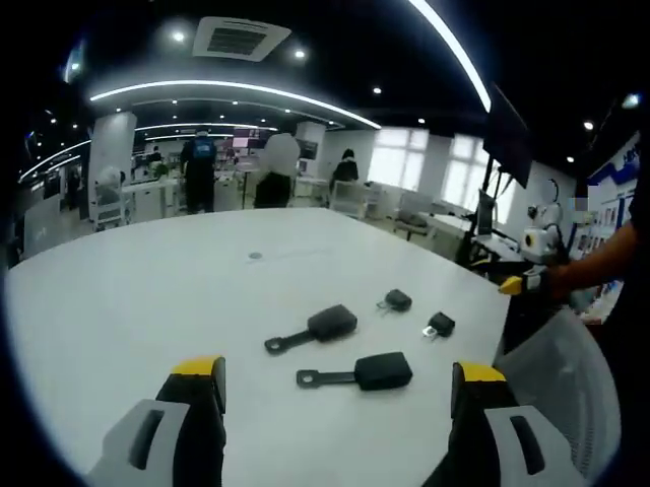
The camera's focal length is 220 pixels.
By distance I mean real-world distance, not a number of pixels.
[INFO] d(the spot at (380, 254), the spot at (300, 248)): 28.9 cm
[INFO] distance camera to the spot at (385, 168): 551.3 cm
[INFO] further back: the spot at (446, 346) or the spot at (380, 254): the spot at (380, 254)
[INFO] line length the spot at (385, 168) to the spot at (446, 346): 595.1 cm
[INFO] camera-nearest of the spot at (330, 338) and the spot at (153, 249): the spot at (330, 338)
